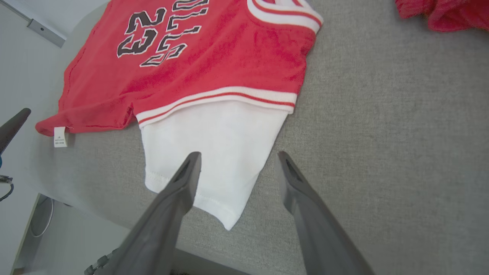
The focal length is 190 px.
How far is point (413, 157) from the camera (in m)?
0.113
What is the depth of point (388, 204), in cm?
11.4
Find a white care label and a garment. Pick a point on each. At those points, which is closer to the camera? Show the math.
White care label: at (60, 139), depth ≈ 27.0 cm
Garment: at (189, 65), depth ≈ 19.7 cm
Depths: 19.7 < 27.0
Answer: garment
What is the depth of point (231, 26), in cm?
19.1
